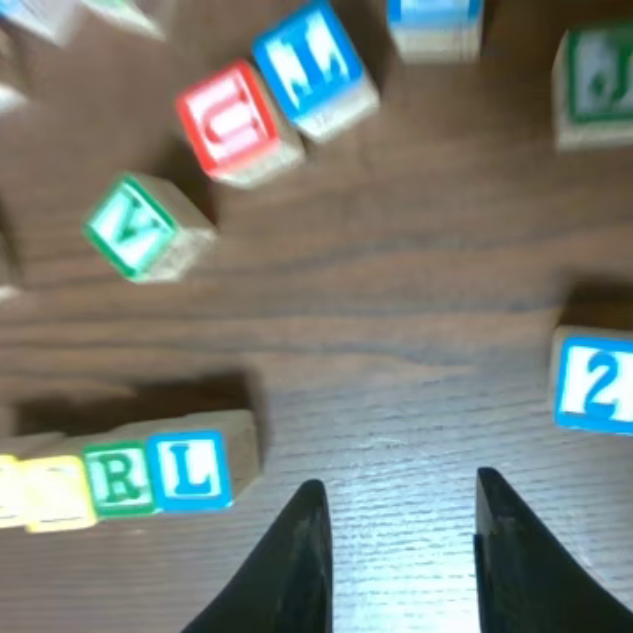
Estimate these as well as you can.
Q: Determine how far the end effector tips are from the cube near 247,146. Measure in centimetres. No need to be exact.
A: 15 centimetres.
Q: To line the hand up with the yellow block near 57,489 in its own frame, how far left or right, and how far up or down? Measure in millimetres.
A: Left: 131 millimetres, then down: 86 millimetres.
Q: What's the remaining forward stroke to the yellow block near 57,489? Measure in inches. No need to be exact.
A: 4 inches.
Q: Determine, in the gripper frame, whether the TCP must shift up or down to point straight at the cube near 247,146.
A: Up.
